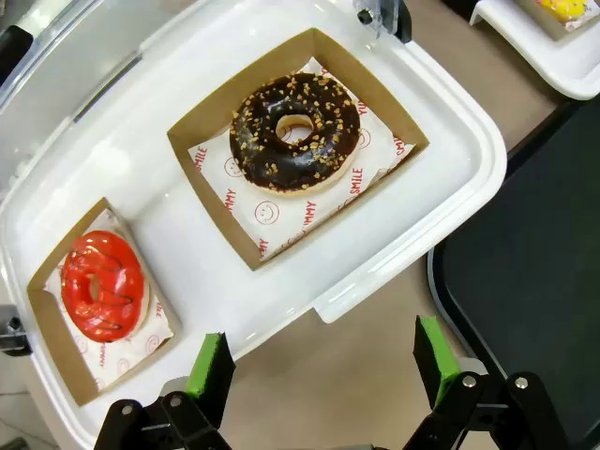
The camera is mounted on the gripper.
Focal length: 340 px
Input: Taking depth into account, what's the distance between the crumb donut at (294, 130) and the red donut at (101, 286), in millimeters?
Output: 191 mm.
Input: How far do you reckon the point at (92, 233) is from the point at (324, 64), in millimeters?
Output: 236 mm.
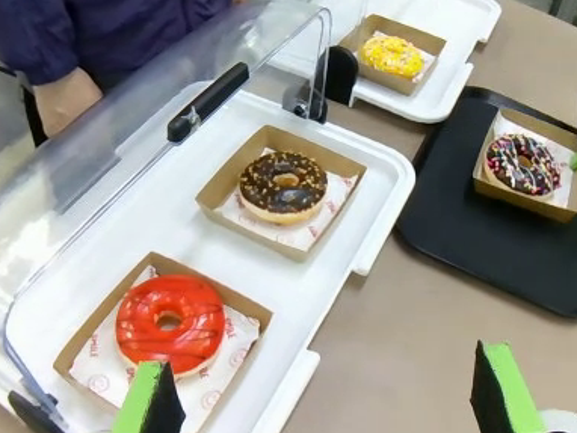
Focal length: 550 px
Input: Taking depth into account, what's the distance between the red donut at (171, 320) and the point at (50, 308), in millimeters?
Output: 122 mm.
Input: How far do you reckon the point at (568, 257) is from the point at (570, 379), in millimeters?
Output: 162 mm.
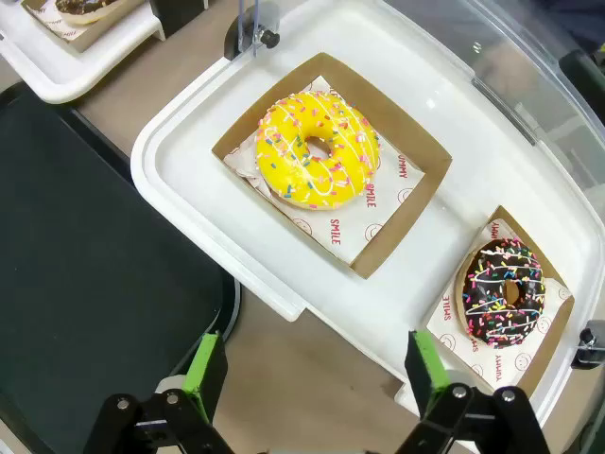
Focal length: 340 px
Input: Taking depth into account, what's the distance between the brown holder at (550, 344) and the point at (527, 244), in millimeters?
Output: 104 mm.
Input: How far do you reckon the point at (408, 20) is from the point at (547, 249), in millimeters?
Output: 286 mm.
